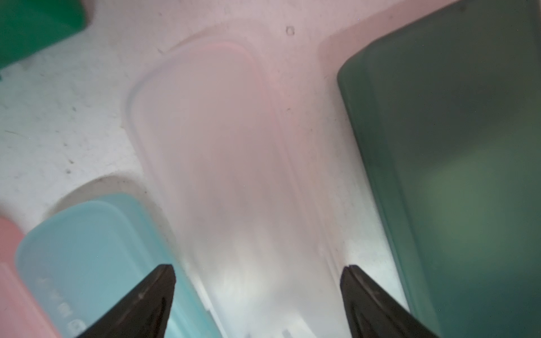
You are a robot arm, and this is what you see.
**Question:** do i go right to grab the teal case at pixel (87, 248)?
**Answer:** No.

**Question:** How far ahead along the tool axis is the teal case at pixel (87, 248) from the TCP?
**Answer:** 1.3 cm.

